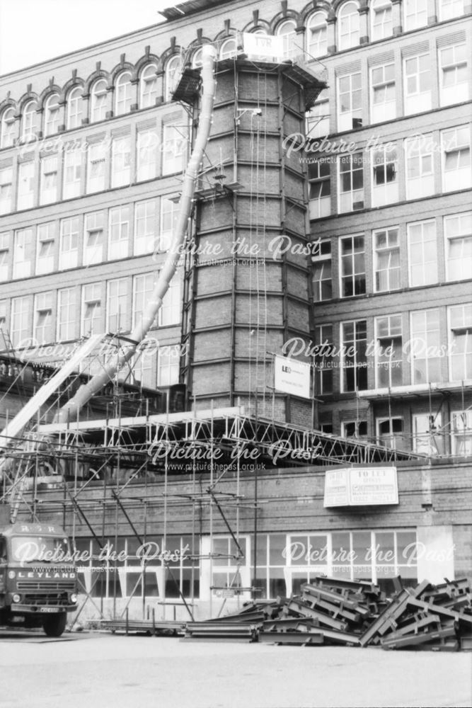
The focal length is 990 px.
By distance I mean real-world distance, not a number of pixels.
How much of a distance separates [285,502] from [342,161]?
20.9 metres

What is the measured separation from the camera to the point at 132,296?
48719 mm

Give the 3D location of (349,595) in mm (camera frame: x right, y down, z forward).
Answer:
(2564, 5457, 22500)

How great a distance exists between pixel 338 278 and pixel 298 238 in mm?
4365

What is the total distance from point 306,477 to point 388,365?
13.9 metres

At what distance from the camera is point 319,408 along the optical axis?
4281 cm

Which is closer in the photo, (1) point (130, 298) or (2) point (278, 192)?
(2) point (278, 192)

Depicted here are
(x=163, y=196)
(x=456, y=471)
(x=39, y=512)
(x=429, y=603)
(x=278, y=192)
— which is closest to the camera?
(x=429, y=603)

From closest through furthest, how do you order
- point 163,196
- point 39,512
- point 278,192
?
point 39,512 < point 278,192 < point 163,196

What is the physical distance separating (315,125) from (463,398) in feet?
49.1

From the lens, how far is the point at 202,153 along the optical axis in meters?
39.9

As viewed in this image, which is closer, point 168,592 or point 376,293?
point 168,592

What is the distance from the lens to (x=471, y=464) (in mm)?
25938

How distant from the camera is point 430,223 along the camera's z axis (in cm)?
4178

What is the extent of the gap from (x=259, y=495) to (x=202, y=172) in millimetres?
16068

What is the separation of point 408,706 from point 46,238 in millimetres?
44702

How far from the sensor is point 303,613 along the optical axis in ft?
72.4

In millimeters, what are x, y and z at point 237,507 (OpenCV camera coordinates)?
(41, 4424, 28688)

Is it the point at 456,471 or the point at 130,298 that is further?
the point at 130,298

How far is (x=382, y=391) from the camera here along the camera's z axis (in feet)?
131

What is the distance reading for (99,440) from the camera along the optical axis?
36281mm

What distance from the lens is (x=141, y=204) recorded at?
4959 centimetres

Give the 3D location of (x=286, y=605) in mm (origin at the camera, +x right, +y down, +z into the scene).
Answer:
(1143, 5722, 22594)
